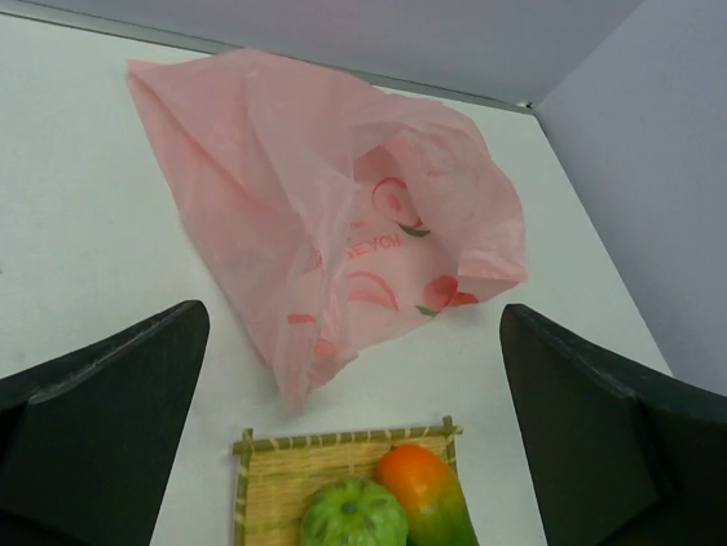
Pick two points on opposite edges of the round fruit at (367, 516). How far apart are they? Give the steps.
Actual size ≈ 7.3 cm
Endpoints: (304, 516), (404, 516)
Size in the image = 404 - 304 = 100 px
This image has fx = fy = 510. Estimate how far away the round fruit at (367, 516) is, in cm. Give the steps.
Depth = focal length · actual size / size in the image = 510 · 7.3 / 100 = 37.2 cm
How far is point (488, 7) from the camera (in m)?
0.706
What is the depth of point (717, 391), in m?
0.741
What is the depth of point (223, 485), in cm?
38.8
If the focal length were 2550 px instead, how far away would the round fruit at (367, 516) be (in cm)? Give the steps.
Depth = focal length · actual size / size in the image = 2550 · 7.3 / 100 = 186.2 cm
